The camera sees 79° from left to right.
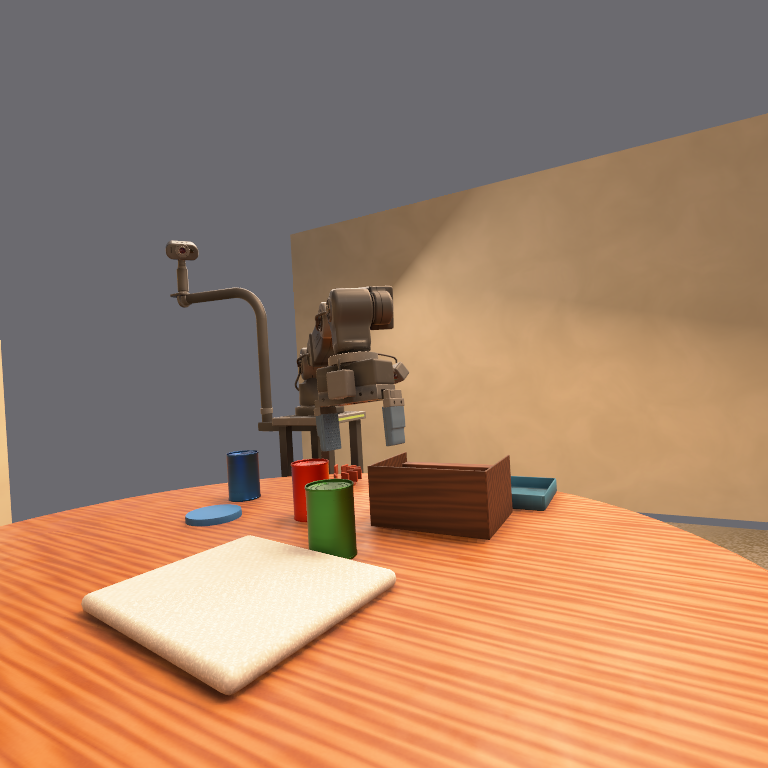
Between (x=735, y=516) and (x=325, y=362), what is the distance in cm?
304.3

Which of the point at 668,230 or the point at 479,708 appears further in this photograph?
the point at 668,230

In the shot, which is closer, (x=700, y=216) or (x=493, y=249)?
(x=700, y=216)

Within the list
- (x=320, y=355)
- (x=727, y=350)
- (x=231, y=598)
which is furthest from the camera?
(x=727, y=350)

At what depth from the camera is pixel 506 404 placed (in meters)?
3.540

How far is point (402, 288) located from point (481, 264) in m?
0.696

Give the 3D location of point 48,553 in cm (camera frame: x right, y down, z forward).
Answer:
(-47.1, 23.8, 64.9)

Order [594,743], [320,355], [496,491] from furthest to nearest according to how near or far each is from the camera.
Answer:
[320,355] → [496,491] → [594,743]

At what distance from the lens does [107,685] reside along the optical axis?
1.137 ft

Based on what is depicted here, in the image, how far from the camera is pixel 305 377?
124.1 cm

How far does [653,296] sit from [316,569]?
325.5 centimetres

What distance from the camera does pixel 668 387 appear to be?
9.951 ft

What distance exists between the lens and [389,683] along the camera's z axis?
1.086 ft

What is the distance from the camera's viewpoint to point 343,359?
0.613m

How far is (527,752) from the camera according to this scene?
264 mm

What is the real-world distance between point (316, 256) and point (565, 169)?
7.274 feet

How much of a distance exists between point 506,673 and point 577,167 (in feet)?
11.873

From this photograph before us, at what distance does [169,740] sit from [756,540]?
3198 millimetres

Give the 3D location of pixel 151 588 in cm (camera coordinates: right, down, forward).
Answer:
(-23.7, 20.9, 47.2)

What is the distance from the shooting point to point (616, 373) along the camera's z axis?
10.417 feet

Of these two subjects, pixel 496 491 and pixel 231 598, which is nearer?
pixel 231 598

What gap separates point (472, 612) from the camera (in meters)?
0.424

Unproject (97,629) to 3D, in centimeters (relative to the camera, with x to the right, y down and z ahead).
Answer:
(-26.7, 22.9, 43.0)
